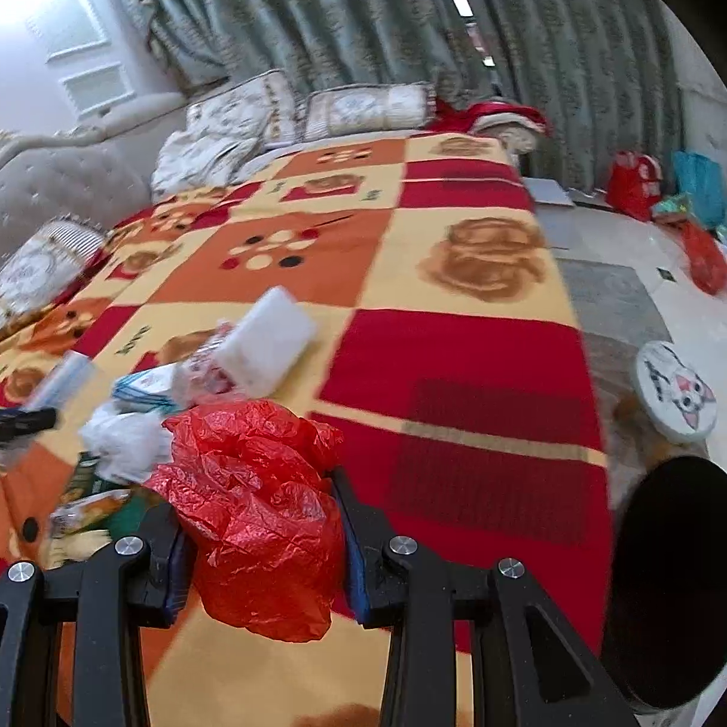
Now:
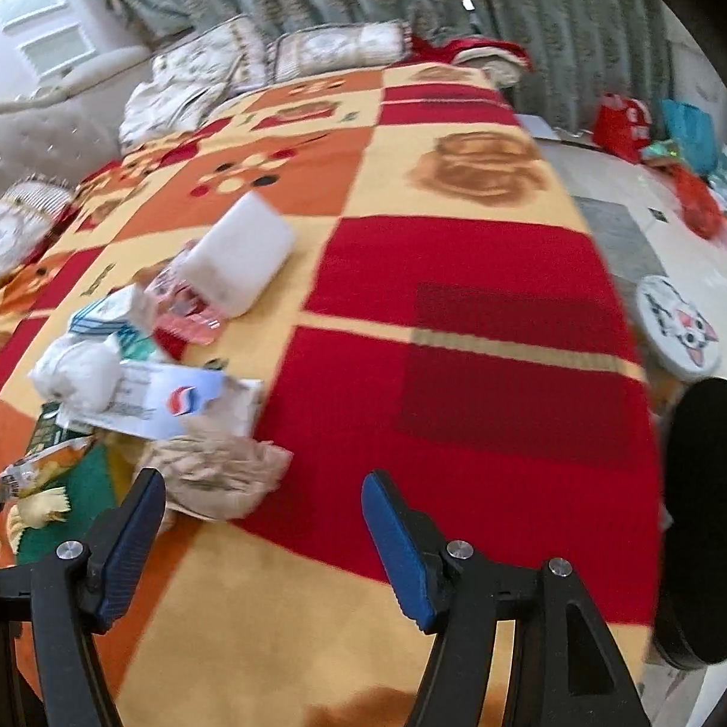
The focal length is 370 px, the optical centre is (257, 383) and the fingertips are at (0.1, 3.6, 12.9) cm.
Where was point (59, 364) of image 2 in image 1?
[110, 430]
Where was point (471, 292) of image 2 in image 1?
[461, 388]
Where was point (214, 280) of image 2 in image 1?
[243, 369]
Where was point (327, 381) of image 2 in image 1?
[331, 463]
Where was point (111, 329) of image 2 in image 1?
[152, 400]
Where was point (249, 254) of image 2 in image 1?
[274, 346]
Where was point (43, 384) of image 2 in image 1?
[94, 442]
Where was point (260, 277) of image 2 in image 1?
[282, 366]
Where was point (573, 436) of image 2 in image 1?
[533, 515]
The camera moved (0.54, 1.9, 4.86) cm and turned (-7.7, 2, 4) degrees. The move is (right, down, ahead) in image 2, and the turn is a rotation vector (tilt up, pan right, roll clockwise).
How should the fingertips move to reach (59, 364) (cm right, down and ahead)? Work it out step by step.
In image 1: (110, 430)
Lens distortion: too large to triangulate
Depth by eye: about 19.4 cm
Right of the camera: about -11.6 cm
Down from the camera: about -1.1 cm
From the fingertips = (right, down, depth) - fingertips = (-11.6, -1.1, 19.4) - (0.1, 3.6, 12.9) = (-11.7, -4.7, 6.5) cm
Between the fingers? no
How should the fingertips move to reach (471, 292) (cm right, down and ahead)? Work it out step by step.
In image 1: (461, 388)
Lens distortion: too large to triangulate
Depth by eye: about 20.6 cm
Right of the camera: about 13.9 cm
Down from the camera: about -5.9 cm
From the fingertips = (right, down, depth) - fingertips = (13.9, -5.9, 20.6) - (0.1, 3.6, 12.9) = (13.8, -9.5, 7.7) cm
Between the fingers? no
